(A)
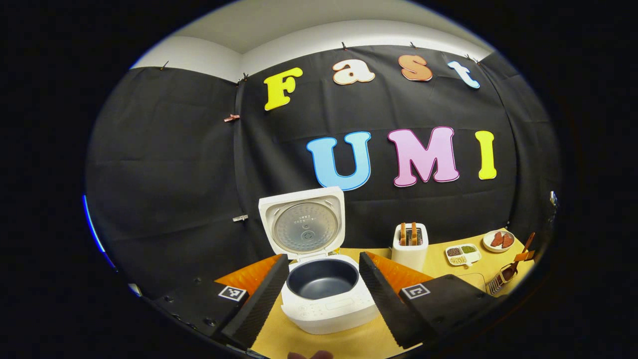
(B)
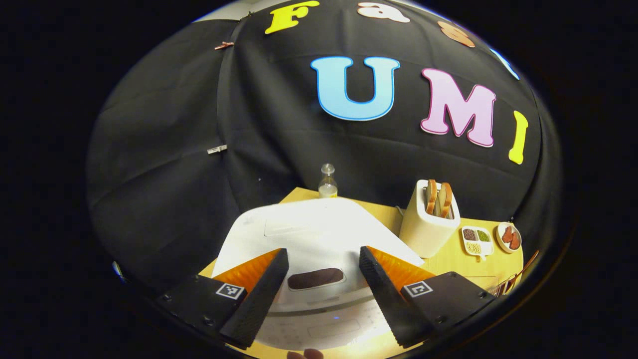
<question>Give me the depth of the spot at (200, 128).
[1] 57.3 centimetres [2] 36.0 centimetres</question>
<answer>[1]</answer>
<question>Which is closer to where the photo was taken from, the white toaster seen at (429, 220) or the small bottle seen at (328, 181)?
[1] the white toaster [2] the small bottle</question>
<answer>[1]</answer>
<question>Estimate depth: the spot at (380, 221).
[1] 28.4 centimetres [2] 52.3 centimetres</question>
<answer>[2]</answer>
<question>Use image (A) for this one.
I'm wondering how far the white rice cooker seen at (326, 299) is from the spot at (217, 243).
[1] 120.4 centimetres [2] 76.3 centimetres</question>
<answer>[2]</answer>
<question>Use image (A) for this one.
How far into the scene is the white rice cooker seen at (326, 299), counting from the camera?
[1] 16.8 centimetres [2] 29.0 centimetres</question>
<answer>[2]</answer>
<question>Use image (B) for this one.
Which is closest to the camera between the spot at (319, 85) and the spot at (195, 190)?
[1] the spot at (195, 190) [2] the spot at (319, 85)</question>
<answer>[2]</answer>
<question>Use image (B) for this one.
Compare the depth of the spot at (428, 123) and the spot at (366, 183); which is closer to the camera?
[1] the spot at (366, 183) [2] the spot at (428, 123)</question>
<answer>[2]</answer>
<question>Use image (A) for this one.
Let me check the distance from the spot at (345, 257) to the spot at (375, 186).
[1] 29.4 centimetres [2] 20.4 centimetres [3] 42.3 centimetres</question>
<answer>[3]</answer>
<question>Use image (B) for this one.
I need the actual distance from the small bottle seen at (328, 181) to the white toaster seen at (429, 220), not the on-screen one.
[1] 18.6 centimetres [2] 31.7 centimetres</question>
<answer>[2]</answer>
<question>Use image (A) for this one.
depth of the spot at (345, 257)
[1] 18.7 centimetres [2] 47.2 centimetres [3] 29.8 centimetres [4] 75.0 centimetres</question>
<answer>[2]</answer>
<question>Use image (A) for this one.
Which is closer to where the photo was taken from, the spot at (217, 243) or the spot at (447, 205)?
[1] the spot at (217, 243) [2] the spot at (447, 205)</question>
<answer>[2]</answer>
